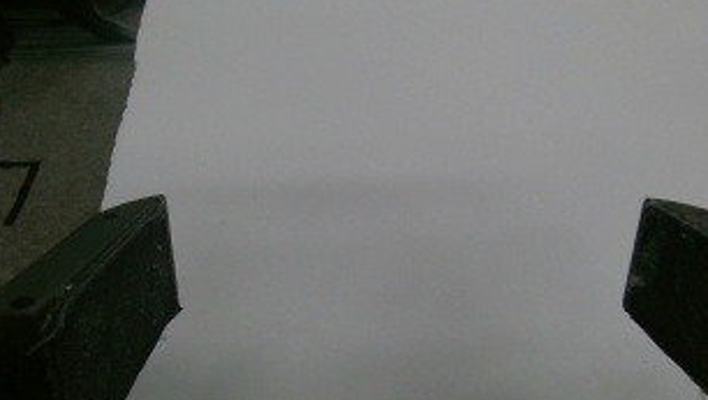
(1) Camera-to-spot at pixel column 403, row 79 range, in cm? Just the number.
Solution: 23.3
(2) Camera distance of the spot at pixel column 278, row 89, in cm? Just the number.
Solution: 22.6
(3) How much distance separates the camera from the spot at pixel column 204, row 338, in cm? Just the number.
Solution: 15.2
(4) Estimate depth: the spot at pixel column 491, row 47. Use cm. Just the number.
Solution: 25.2
(5) Please tell me the depth of the spot at pixel column 350, row 366 as seen from the camera. Use cm. Just the number.
Solution: 14.8
(6) How far back from the lens is the spot at pixel column 681, row 63, in cm? Just the number.
Solution: 24.9
(7) what depth is the spot at pixel column 480, row 200 at
Use cm. Just the number.
Solution: 19.0
